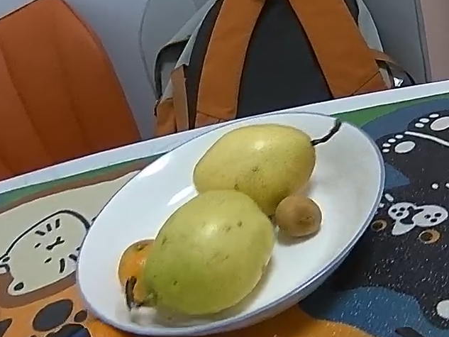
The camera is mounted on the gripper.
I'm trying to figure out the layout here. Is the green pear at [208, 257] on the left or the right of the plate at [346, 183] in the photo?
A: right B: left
B
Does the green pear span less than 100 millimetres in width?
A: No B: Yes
B
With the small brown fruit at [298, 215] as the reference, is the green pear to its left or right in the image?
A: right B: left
B
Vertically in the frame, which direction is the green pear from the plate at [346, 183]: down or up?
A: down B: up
A
